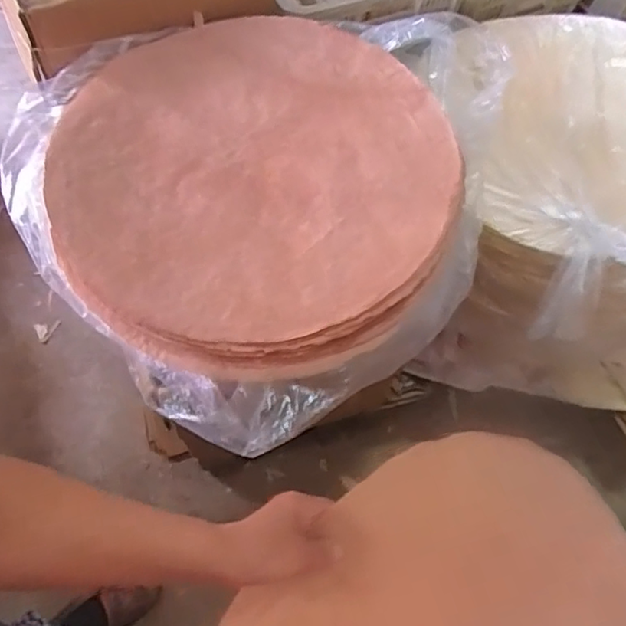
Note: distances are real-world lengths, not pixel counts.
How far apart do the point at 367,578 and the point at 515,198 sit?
613 mm

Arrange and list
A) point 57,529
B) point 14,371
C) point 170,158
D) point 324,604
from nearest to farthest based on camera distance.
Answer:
point 57,529
point 324,604
point 170,158
point 14,371

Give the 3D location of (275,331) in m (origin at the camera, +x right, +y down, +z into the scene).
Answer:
(-0.044, 0.018, 0.632)

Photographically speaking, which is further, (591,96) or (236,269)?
(591,96)

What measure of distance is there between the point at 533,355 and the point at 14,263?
1281 mm

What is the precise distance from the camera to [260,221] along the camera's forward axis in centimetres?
69.0

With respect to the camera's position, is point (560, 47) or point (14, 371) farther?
point (14, 371)

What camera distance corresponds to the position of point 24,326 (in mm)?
1392

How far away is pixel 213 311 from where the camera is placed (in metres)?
0.642

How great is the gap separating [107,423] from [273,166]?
85.0cm

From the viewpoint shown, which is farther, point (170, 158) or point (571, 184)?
point (571, 184)

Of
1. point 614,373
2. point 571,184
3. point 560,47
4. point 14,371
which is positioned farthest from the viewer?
point 14,371

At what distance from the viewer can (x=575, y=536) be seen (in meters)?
0.662

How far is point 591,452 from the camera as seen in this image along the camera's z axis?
4.210 feet

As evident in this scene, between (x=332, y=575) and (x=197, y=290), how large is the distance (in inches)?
12.48

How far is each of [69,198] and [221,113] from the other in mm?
251

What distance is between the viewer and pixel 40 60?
2.534 ft

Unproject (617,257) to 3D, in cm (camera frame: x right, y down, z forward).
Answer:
(44.3, -8.6, 84.4)

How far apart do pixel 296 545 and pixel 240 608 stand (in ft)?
0.243

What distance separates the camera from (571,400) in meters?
1.233

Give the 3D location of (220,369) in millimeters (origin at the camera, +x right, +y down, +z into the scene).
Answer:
(-105, 60, 630)

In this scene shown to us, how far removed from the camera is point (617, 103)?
0.968 m

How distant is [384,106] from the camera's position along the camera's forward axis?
759 millimetres
